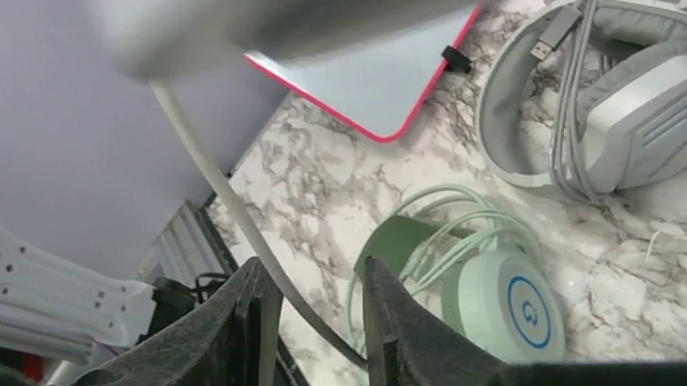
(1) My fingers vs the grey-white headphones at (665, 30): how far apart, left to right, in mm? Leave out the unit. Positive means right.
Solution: 227
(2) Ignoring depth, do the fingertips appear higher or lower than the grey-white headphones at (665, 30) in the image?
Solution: lower
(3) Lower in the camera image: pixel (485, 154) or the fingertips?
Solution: the fingertips
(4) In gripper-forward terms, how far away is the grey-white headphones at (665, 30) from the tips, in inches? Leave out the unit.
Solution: 9.6
